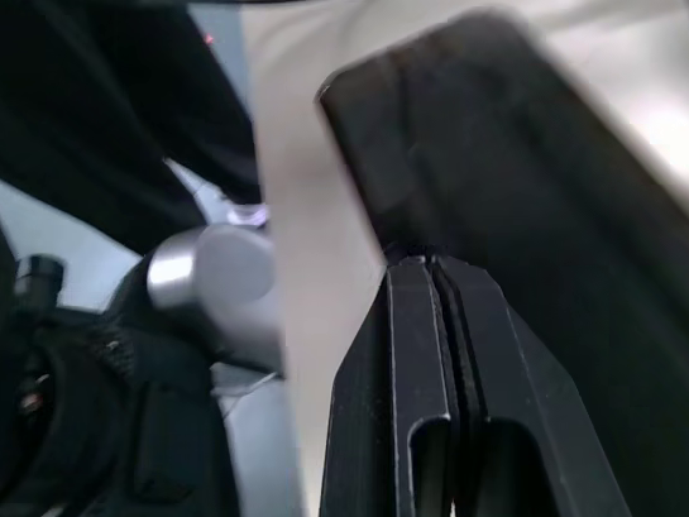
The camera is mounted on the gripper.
pixel (280, 54) z distance from camera:
25.3 centimeters
pixel (73, 458) z distance from camera:
23.0 centimeters
pixel (300, 56) depth from viewpoint:
24.6 centimeters
pixel (70, 435) depth:
23.0 centimeters
camera-to-pixel (23, 468) distance:
21.4 centimeters
pixel (73, 458) to pixel (300, 56) dist:
21.7 centimeters
